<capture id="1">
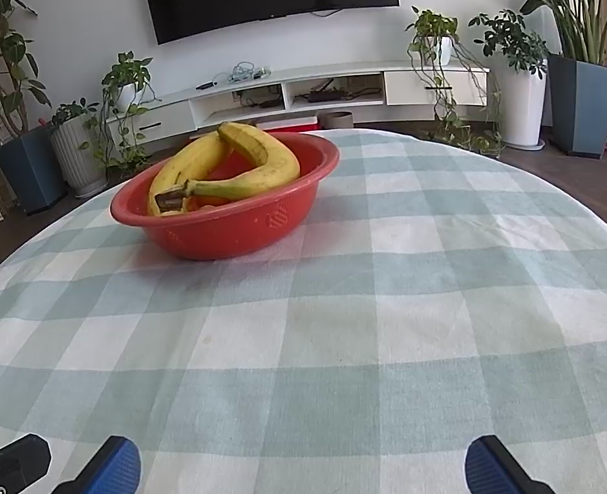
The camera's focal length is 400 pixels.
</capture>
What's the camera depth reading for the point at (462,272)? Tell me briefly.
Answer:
Approximately 0.24 m.
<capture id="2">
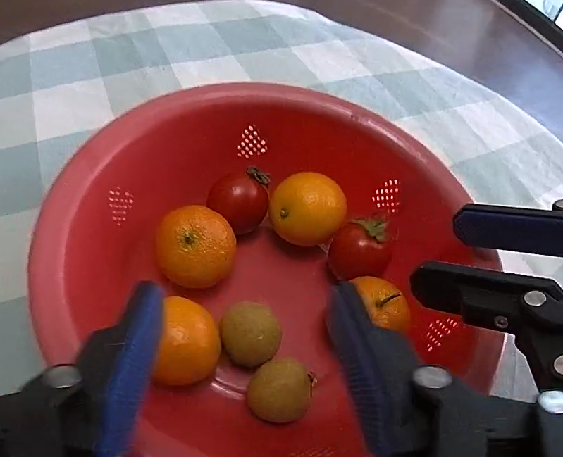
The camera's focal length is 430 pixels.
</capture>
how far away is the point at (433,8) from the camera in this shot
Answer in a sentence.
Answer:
The point at (433,8) sits about 1.68 m away.
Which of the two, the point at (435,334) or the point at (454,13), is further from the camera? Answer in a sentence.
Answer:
The point at (454,13), it's more distant.
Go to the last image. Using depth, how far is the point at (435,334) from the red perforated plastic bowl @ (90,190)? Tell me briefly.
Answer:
0.17 m
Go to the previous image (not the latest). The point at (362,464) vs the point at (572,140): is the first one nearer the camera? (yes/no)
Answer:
yes
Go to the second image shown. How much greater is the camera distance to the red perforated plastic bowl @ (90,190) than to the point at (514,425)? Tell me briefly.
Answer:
0.10 m farther.
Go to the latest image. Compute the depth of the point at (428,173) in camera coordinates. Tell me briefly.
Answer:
About 0.21 m from the camera.
